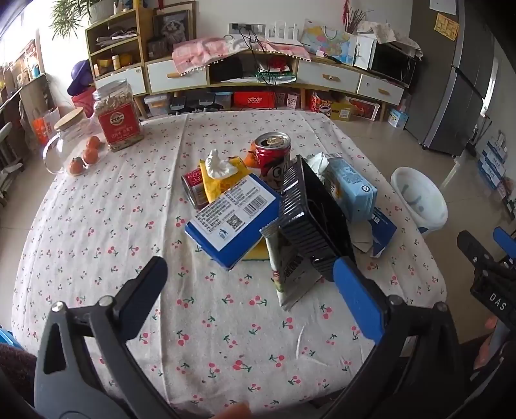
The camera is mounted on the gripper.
In relation to the black plastic tray @ (312, 221), is the yellow packet @ (213, 187) right or left in the image? -> left
In the photo, is the black plastic tray @ (312, 221) further right or further left than the blue box @ (226, 227)? -> right
Is the blue box @ (226, 227) less broad than 2.6 centimetres? (Y/N) -> N
